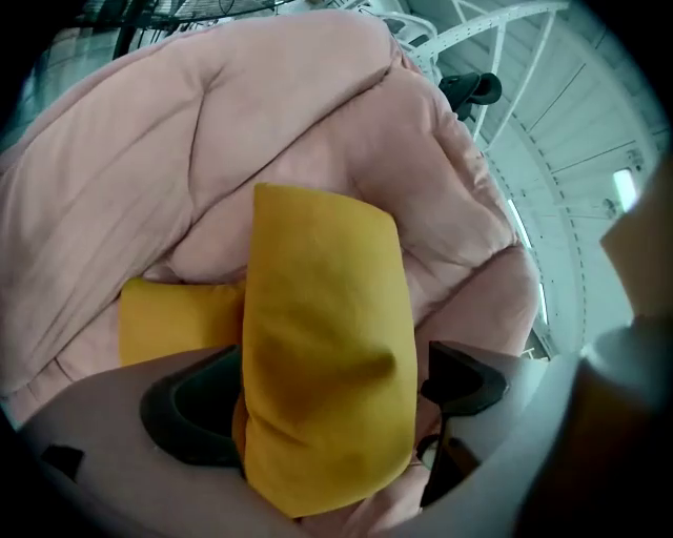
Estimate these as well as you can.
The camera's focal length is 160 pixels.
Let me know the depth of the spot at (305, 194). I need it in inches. 6 in.
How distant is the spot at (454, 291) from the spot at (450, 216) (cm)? I'd say 13 cm.
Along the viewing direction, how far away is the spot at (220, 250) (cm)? The camera is 17 cm from the spot at (220, 250).
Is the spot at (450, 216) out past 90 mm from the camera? yes
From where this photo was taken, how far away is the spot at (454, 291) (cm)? It's roughly 24 cm from the lens.
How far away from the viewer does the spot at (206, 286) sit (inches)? I'd say 6 in.
